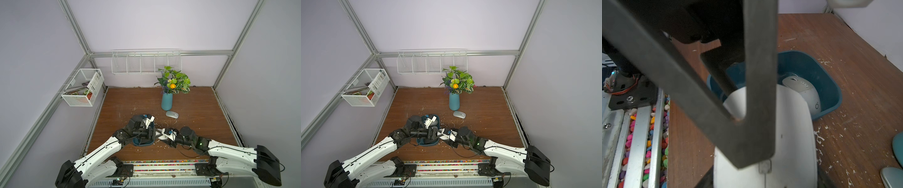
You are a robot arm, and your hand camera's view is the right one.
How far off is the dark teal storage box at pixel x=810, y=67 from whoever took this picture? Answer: 31.0 centimetres.
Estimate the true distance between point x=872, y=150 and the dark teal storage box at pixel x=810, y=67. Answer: 20.8 centimetres.
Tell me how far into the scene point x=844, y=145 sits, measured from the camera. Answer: 26.4 centimetres.
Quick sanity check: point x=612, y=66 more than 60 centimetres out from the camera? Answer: No.
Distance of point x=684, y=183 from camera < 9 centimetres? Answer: No.
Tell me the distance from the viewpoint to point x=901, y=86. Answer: 39.2 centimetres.
